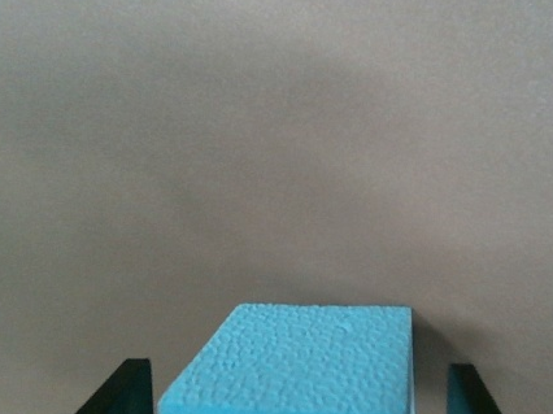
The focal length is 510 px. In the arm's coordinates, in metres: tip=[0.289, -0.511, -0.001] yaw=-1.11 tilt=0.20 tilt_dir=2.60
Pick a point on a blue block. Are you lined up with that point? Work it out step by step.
Blue block: pixel (303, 362)
Spot straight below the gripper: (305, 375)
Error right in the picture ≈ 0.008 m
Error up in the picture ≈ 0.026 m
Picture right, in the arm's axes = (cos(yaw), sin(yaw)) = (cos(-1.11), sin(-1.11)) = (0.445, -0.896)
Picture up, in the arm's axes = (-sin(yaw), cos(yaw)) = (0.896, 0.445)
Move = error right × picture right + error up × picture up = 0.008 × (0.445, -0.896) + 0.026 × (0.896, 0.445) = (0.027, 0.004) m
New position = tip + move = (0.289, -0.511) + (0.027, 0.004) = (0.316, -0.507) m
Distance to move = √(0.027² + 0.004²) = 0.027 m
Lined up (within 0.02 m)? 0.027 ≥ 0.02, so no
